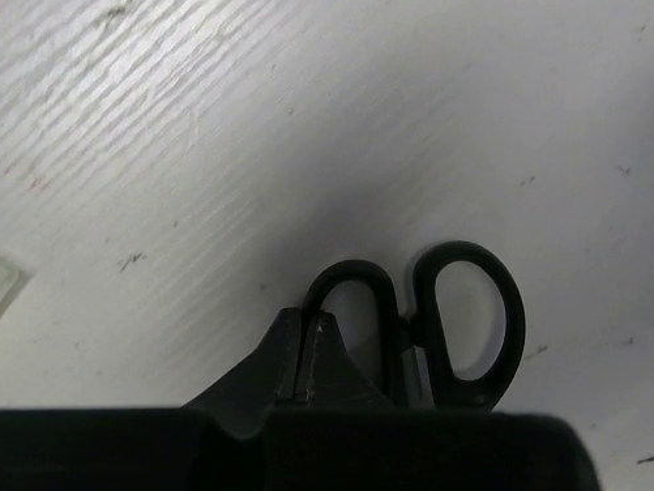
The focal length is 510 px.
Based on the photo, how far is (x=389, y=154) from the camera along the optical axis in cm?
14.2

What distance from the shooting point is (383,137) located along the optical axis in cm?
14.1

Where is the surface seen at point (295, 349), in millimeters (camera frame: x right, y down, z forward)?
(-7, 22, 110)

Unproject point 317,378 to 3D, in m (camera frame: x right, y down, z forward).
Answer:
(-0.002, 0.024, 0.092)

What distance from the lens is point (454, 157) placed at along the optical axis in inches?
5.71

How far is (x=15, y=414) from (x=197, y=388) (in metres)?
0.12

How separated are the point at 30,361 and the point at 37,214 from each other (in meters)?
0.04

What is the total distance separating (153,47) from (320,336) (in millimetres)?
81

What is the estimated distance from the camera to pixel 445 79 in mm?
139

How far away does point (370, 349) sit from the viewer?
0.16 meters

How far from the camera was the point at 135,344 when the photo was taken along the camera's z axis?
0.14 meters

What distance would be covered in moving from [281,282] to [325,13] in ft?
0.24

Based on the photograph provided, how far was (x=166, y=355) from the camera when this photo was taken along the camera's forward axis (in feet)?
0.48

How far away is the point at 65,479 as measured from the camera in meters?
0.03

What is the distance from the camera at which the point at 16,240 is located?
0.438ft

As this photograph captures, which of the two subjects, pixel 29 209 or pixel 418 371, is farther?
pixel 418 371

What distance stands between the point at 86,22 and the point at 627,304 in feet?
0.58

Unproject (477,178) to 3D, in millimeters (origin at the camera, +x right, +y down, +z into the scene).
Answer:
(43, -19, 148)

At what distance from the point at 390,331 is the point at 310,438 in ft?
0.39
